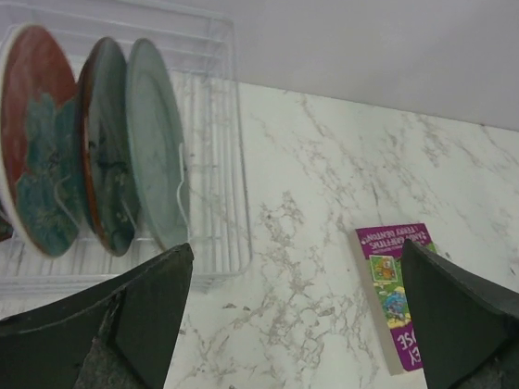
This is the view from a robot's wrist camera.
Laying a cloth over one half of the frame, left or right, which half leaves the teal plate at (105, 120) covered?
Left.
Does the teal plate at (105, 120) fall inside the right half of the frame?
No.
